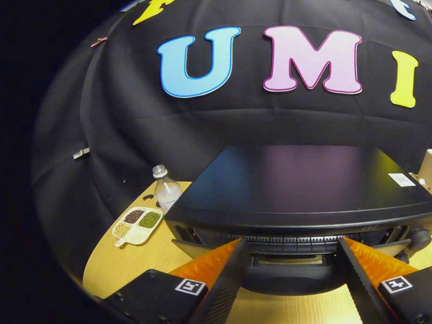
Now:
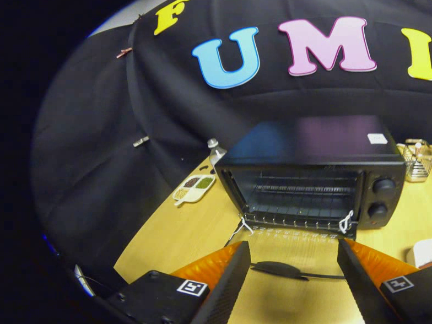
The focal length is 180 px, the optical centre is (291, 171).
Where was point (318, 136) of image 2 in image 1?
[330, 175]
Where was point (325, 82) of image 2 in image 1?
[303, 102]
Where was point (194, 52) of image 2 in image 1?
[160, 49]
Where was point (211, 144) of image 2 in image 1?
[158, 172]
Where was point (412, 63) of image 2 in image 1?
[396, 89]
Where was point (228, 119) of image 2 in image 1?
[180, 137]
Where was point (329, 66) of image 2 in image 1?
[311, 85]
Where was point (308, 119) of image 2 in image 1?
[298, 147]
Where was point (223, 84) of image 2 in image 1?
[182, 92]
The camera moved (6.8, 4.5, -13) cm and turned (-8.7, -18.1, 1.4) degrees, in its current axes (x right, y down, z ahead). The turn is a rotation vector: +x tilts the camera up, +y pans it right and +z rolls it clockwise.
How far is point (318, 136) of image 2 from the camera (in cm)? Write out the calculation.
Match in image 1: (330, 175)
Lens distortion: too large to triangulate
Estimated depth ~ 33.3 cm
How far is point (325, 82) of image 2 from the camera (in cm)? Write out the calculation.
Match in image 1: (303, 102)
Lens distortion: too large to triangulate
Estimated depth ~ 62.3 cm
